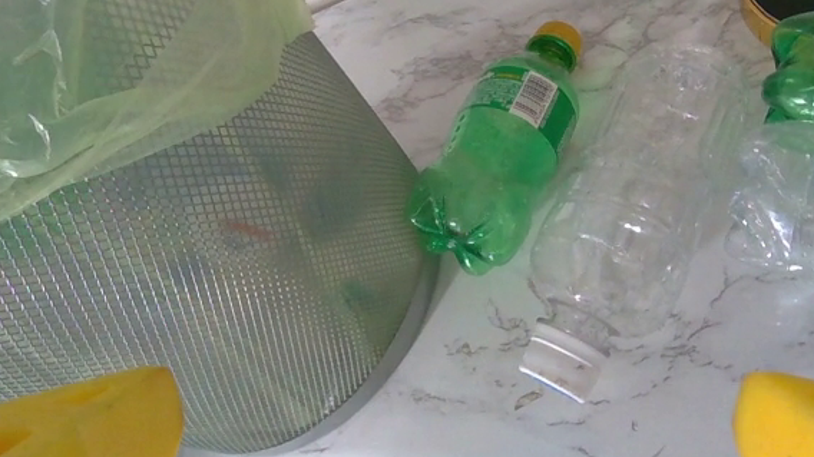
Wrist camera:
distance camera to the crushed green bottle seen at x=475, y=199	26.4 cm.
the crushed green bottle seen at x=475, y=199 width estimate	5.8 cm.
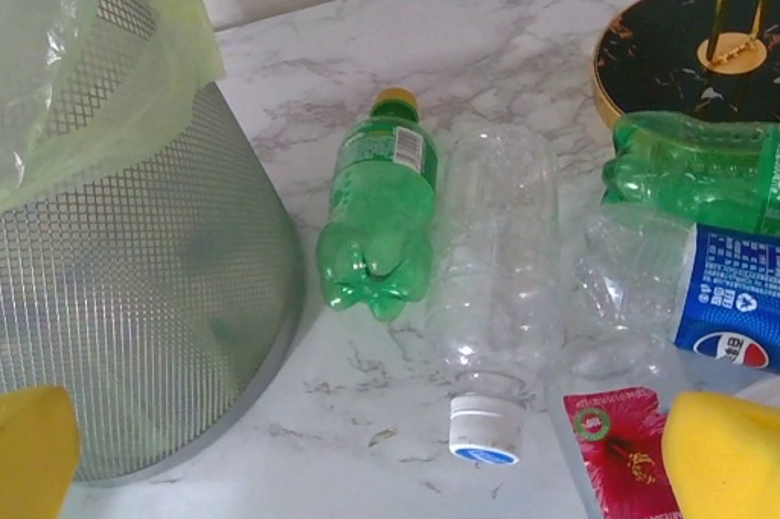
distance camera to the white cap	24.6 cm.
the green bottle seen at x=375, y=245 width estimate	5.7 cm.
